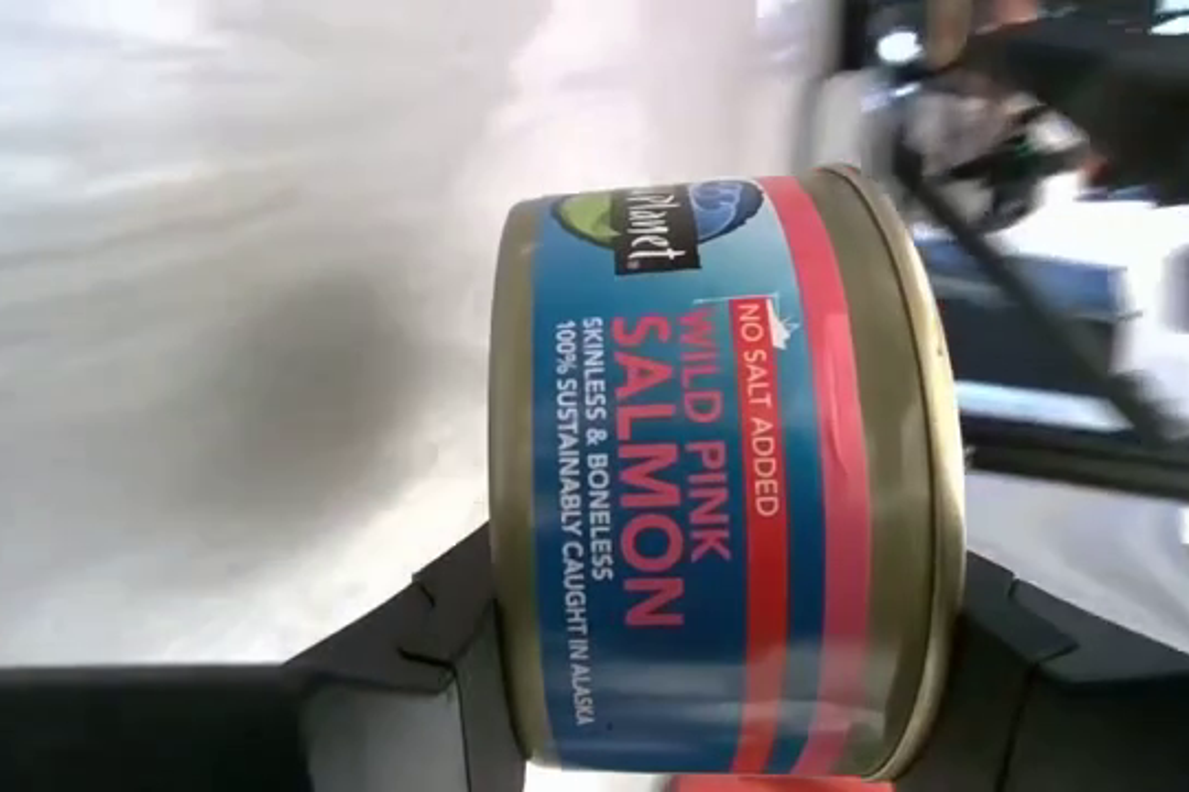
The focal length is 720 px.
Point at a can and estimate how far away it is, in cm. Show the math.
Pixel: (729, 553)
Edge pixels: (492, 473), (963, 473)
Size in pixels = 963 - 492 = 471 px
True size ~ 4.5 cm
Distance = focal length * true size / size in pixels = 720 * 4.5 / 471 = 6.9 cm
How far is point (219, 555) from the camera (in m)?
0.11
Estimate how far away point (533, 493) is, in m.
0.07
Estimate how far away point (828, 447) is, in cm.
6.7
